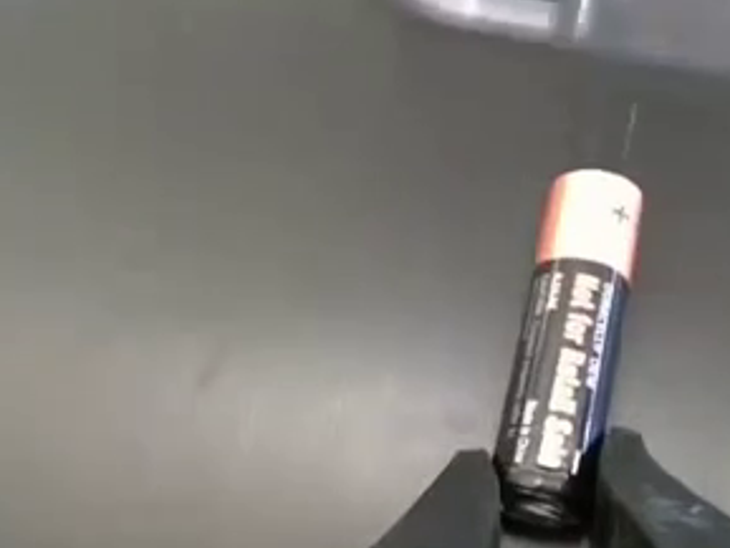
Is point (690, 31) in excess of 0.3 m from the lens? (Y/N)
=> N
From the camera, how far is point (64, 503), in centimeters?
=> 11.8 cm
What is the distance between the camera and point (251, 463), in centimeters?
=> 11.5 cm
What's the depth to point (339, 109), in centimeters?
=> 13.9 cm
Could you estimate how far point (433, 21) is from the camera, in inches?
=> 5.6 in
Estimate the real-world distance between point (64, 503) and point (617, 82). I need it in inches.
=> 4.2 in
